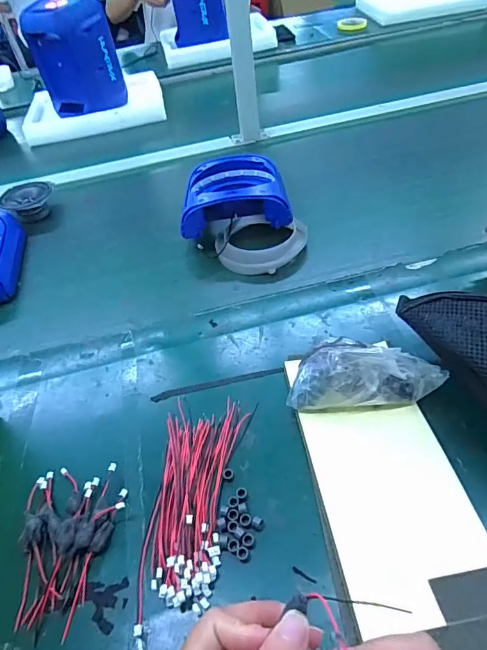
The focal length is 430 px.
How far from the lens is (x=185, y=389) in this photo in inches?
19.53

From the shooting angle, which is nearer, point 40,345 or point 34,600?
point 34,600

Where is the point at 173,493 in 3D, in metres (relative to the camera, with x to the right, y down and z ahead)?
(-0.065, 0.157, 0.403)

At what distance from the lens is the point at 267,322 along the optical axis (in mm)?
558

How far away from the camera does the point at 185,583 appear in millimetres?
345

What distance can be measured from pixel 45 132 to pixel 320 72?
91.0 centimetres

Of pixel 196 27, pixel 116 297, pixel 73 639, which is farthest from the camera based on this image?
pixel 196 27

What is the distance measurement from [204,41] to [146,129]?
393 mm

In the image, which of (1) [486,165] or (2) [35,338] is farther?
(1) [486,165]

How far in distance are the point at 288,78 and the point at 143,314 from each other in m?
1.040

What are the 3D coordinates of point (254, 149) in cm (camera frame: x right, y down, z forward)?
(2.2, -37.1, 91.4)

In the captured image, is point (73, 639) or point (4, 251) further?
point (4, 251)

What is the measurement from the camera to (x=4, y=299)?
647mm

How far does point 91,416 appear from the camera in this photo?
0.482 metres

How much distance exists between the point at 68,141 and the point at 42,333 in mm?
628

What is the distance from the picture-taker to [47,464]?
0.443 metres

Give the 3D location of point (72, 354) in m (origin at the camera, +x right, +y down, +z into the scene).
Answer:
(-0.219, 0.037, 0.555)

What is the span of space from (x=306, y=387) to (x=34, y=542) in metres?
0.286

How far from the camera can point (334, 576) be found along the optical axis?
0.340m

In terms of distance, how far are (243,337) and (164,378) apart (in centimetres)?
10.9

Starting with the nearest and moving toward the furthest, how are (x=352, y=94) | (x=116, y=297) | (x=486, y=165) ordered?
(x=116, y=297), (x=486, y=165), (x=352, y=94)

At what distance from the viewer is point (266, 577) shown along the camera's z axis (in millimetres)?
349

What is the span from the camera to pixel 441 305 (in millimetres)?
418
